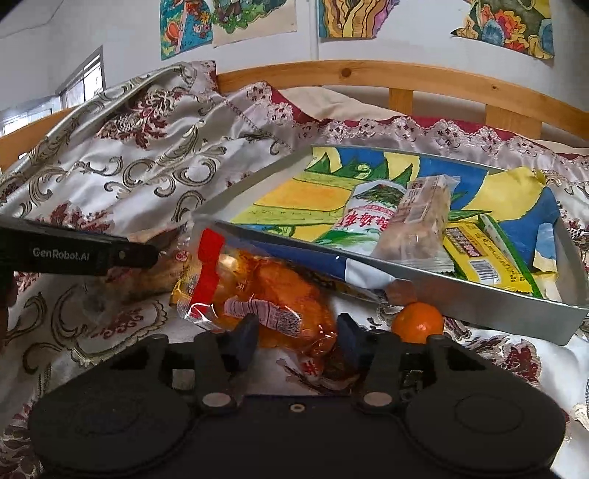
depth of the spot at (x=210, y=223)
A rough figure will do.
Approx. 25 cm
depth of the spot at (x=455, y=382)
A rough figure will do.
Approx. 6 cm
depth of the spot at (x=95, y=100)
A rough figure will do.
Approx. 34 cm
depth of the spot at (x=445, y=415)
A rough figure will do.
Approx. 5 cm
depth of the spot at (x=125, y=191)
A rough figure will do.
Approx. 36 cm
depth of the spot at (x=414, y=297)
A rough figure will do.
Approx. 16 cm
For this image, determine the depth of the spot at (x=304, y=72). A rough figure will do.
Approx. 48 cm
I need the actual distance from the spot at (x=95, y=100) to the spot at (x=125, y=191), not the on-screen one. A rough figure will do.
Approx. 21 cm
